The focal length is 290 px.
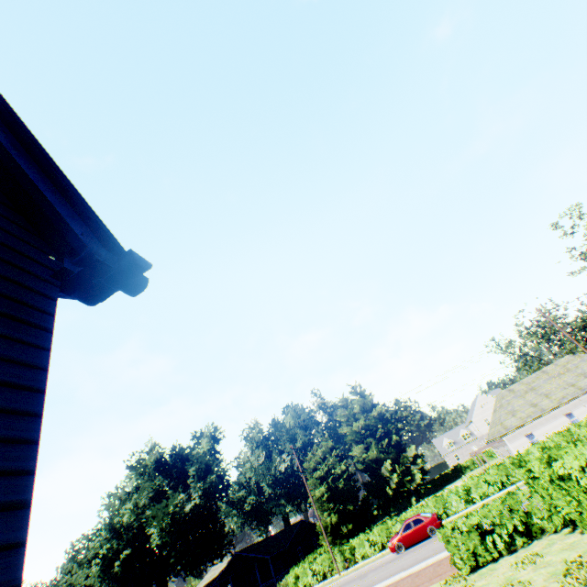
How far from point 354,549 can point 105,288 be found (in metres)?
36.9

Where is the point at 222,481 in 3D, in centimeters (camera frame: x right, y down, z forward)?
(-1001, 2653, 4131)

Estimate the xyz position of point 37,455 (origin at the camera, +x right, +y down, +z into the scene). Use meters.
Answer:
(-1.50, 0.95, 1.72)

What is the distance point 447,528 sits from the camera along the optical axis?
14.7 meters

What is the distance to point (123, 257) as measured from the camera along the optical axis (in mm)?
2742

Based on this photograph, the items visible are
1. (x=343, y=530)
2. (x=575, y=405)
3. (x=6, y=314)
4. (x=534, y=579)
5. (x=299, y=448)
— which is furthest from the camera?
(x=299, y=448)

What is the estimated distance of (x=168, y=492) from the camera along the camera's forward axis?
42719 millimetres

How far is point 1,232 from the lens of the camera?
2338 mm

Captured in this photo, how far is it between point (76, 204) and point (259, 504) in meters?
74.1

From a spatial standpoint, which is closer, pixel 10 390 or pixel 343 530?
pixel 10 390

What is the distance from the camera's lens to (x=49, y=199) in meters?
2.42

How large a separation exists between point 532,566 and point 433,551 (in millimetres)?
10829

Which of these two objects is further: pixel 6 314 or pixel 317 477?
pixel 317 477

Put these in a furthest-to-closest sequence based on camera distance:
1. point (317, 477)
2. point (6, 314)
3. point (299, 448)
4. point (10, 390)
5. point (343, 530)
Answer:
point (299, 448) > point (317, 477) > point (343, 530) > point (6, 314) > point (10, 390)

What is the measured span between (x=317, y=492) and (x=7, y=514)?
48.1 m

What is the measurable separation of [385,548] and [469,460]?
44.1 metres

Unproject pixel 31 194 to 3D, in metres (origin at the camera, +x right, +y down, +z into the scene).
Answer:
(-2.14, -0.81, 2.40)

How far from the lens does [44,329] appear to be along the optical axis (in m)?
2.21

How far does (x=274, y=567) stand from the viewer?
4450cm

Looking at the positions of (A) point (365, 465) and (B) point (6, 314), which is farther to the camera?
(A) point (365, 465)

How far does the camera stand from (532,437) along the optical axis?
34750 mm

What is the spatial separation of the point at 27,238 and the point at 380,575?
1130 inches

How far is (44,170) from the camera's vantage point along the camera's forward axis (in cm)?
254
